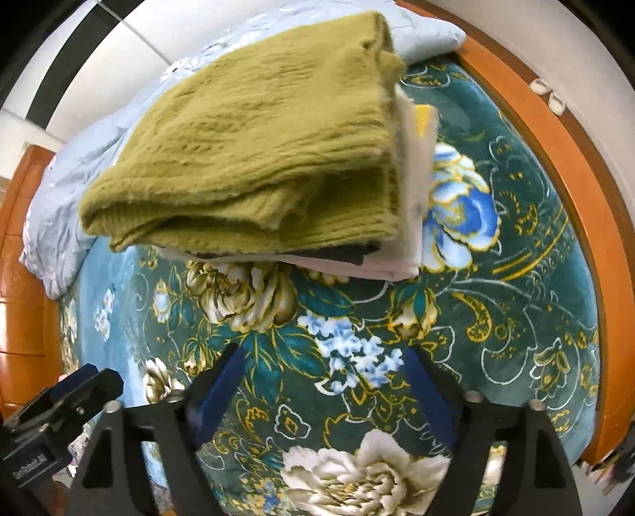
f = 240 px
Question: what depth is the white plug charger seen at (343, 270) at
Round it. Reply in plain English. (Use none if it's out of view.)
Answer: none

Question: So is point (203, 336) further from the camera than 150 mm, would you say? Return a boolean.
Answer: True

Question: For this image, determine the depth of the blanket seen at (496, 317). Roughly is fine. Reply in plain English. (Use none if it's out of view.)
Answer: Roughly 230 mm.

